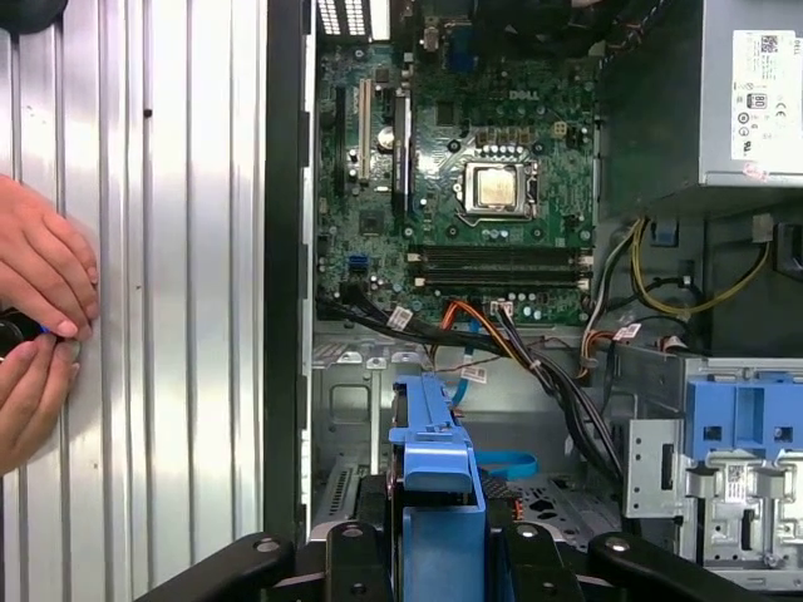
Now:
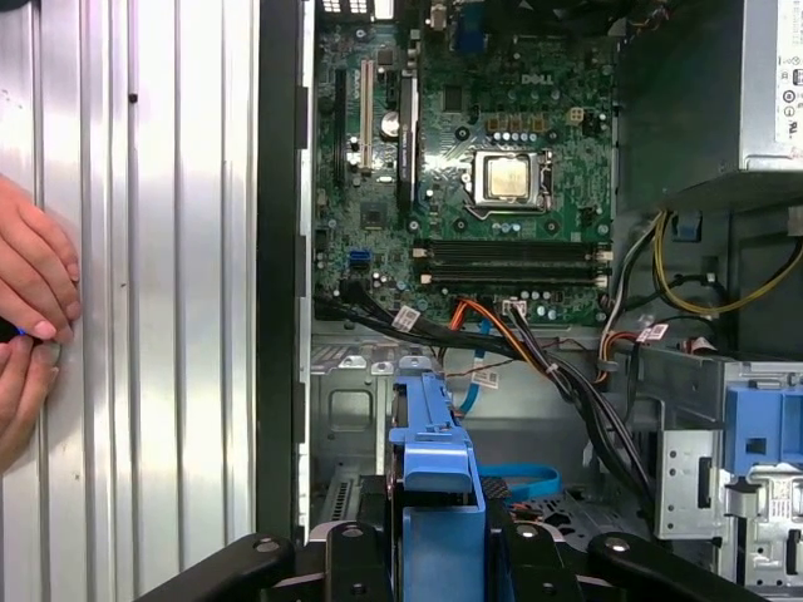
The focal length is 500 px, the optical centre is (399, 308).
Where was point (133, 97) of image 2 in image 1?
[148, 112]
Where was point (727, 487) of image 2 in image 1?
[687, 470]
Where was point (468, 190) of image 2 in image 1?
[459, 198]
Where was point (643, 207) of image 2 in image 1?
[622, 214]
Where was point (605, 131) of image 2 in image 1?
[587, 143]
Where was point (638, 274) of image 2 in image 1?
[619, 276]
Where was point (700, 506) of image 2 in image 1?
[663, 488]
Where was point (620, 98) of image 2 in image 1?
[602, 112]
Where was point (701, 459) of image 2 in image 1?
[664, 446]
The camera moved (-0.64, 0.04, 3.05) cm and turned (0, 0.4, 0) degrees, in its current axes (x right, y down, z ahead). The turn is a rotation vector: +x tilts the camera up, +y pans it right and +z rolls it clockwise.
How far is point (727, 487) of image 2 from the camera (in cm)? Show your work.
Same point in image 1: (687, 470)
Lens distortion: small
Without the rotation = (687, 470) rotated by (0, -0.4, 0) degrees = (682, 469)
Shift in x = 682 - 727 = -45 px
Pixels from centre = 682 - 399 = 283 px
Depth = (focal length · move right - pixels from centre · move ahead) / shift = (500 · (-0.64) - 283 · 3.05) / (-45) = (-320 - 863.15) / (-45) = -1183.15 / (-45) = 26.3 cm
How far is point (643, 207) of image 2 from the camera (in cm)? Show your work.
Same point in image 1: (622, 214)
Lens distortion: small
Without the rotation = (622, 214) rotated by (0, -0.4, 0) degrees = (618, 214)
Shift in x = 618 - 643 = -25 px
Pixels from centre = 618 - 399 = 219 px
Depth = (focal length · move right - pixels from centre · move ahead) / shift = (500 · (-0.64) - 219 · 3.05) / (-25) = (-320 - 667.95) / (-25) = -987.95 / (-25) = 39.5 cm
